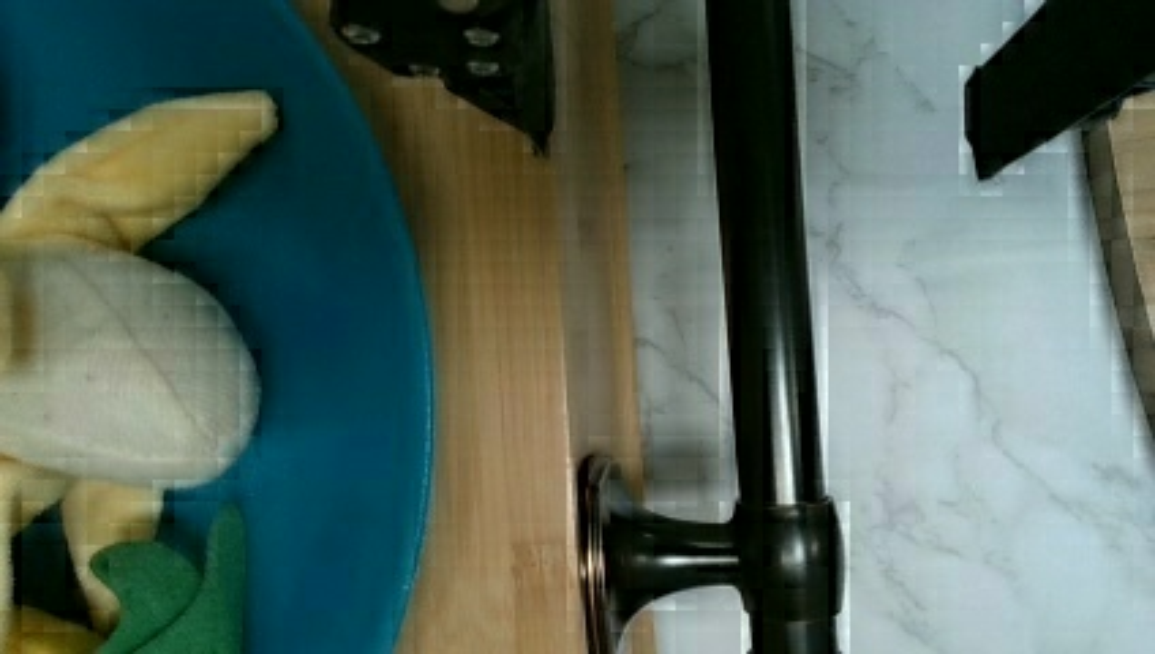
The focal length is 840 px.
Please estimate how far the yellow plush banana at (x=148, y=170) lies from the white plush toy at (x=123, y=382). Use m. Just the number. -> 0.053
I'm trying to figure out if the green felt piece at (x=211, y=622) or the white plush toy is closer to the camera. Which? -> white plush toy
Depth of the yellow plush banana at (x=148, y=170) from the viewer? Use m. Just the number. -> 0.169
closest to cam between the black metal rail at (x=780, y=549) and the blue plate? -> blue plate
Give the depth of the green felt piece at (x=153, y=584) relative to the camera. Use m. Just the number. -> 0.164
